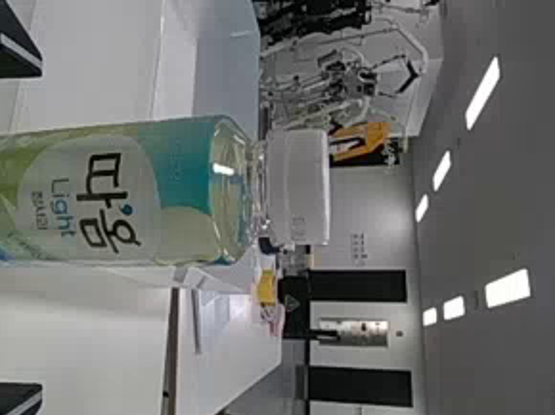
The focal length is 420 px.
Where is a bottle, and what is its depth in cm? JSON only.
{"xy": [136, 196], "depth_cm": 13.2}
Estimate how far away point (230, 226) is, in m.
0.13
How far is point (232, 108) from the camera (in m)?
0.51
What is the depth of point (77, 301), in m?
0.29
